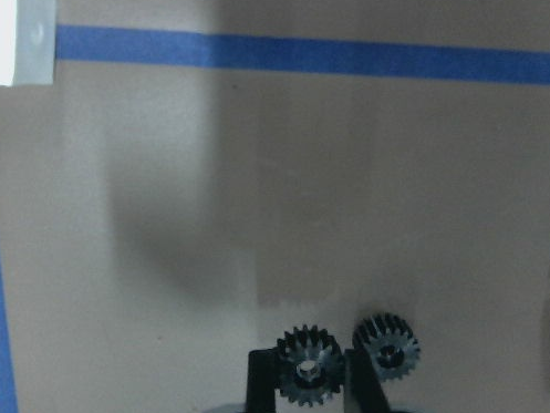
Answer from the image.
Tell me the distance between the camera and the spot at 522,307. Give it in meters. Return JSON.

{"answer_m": 0.187}

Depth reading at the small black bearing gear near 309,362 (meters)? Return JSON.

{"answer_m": 0.170}

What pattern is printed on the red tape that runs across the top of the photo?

The tape across the top isn't red; it is plain blue.

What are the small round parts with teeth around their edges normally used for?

They are gears, normally used to pass turning motion from one part of a machine to another.

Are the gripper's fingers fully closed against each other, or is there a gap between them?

The fingers are partly open, with a toothed part in the gap between them.

